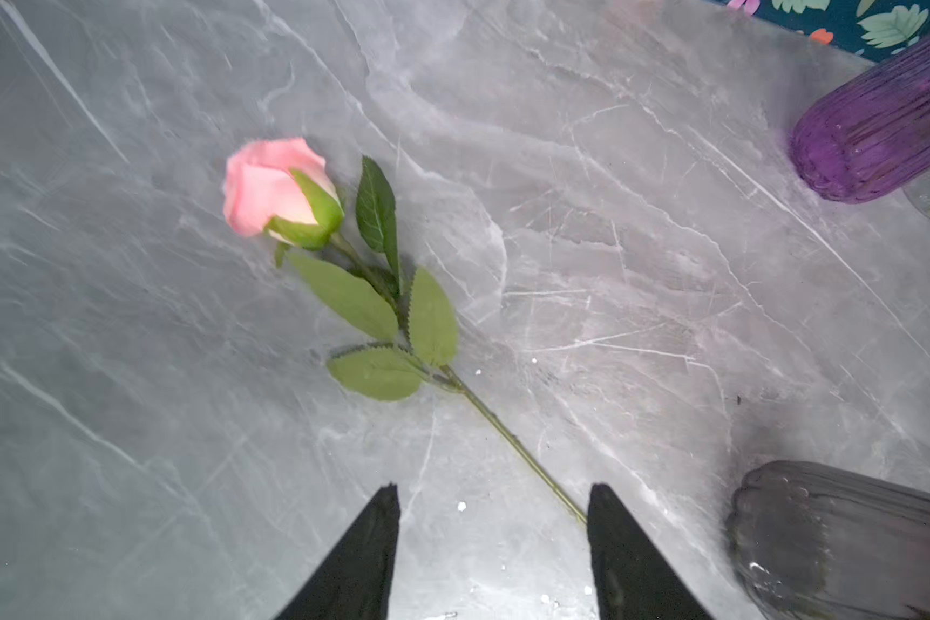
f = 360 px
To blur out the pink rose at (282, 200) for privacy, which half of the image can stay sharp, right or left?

right

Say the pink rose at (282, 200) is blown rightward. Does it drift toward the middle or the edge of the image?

the middle

